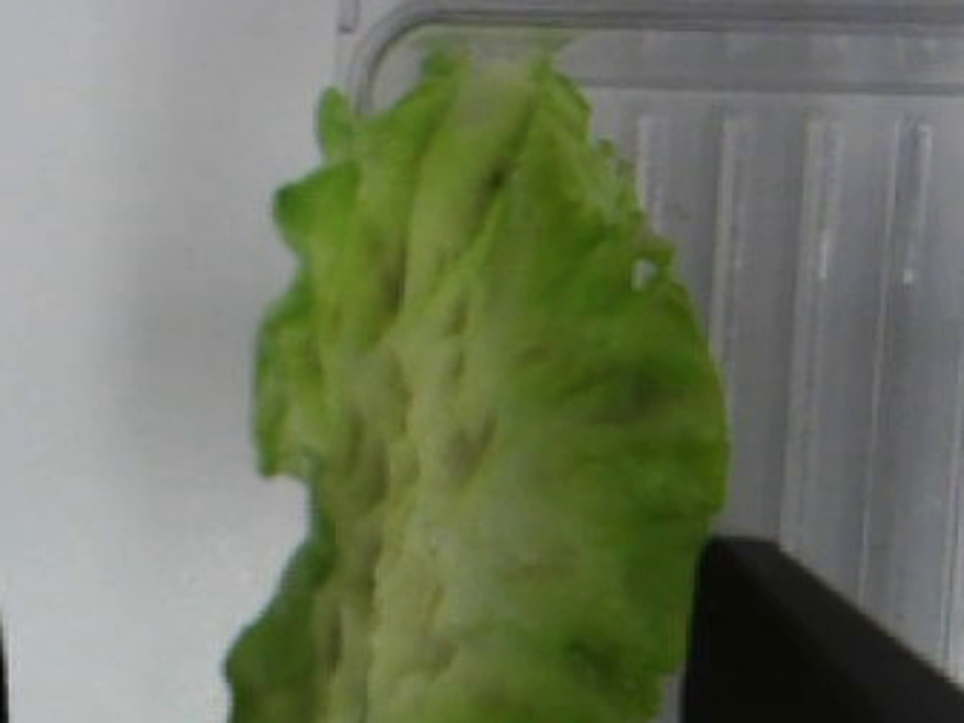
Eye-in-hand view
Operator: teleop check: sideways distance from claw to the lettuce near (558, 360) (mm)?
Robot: 20 to the right
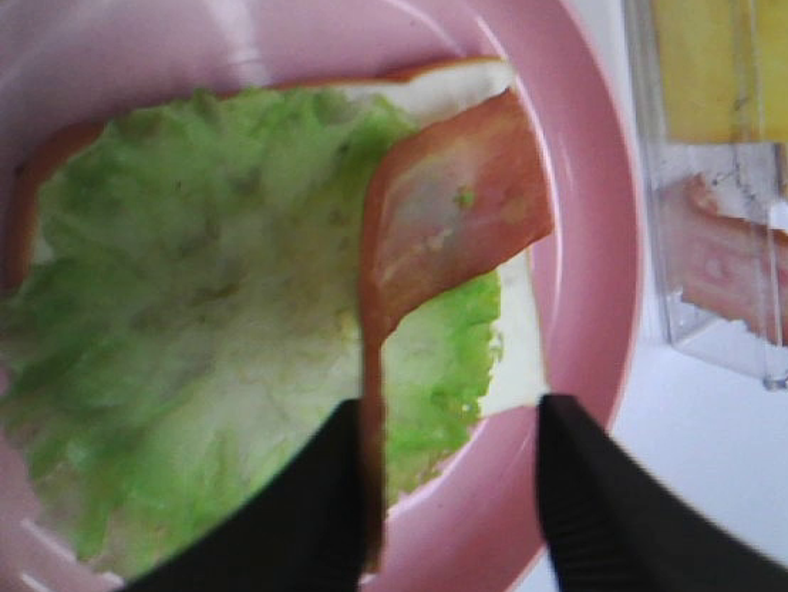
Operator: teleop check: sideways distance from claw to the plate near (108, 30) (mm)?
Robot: 71 to the left
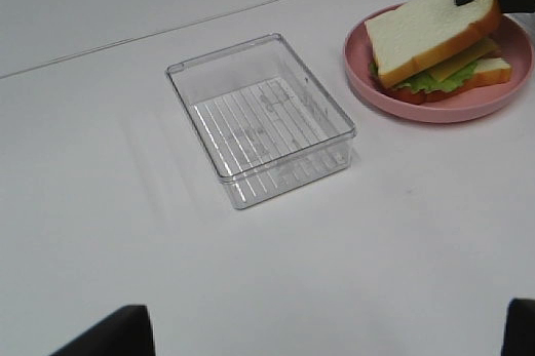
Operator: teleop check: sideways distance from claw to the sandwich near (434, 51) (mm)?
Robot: 115 to the right
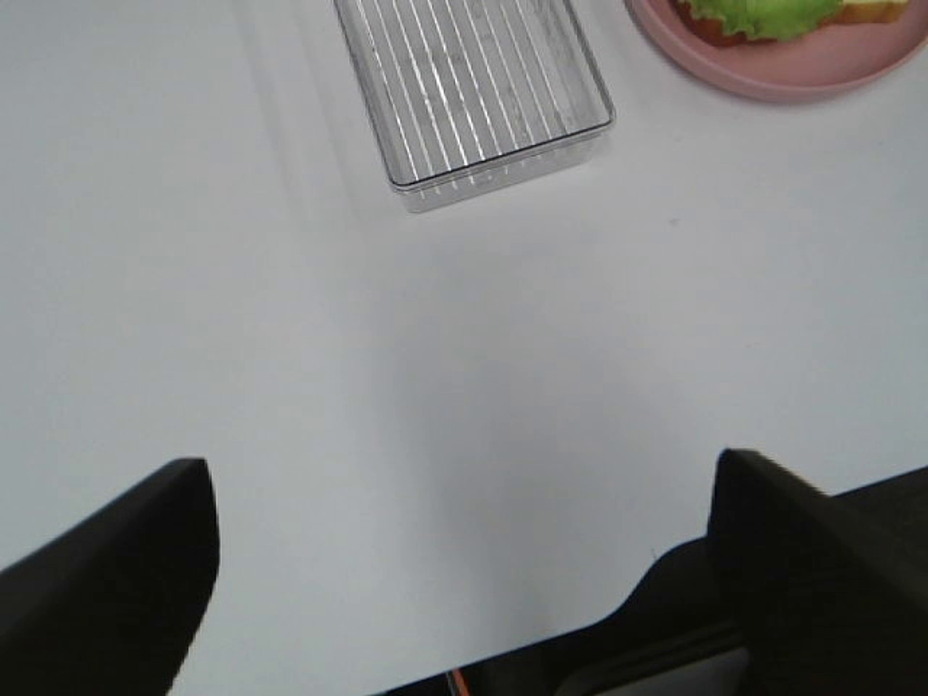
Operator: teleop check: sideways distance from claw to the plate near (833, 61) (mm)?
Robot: 237 to the right
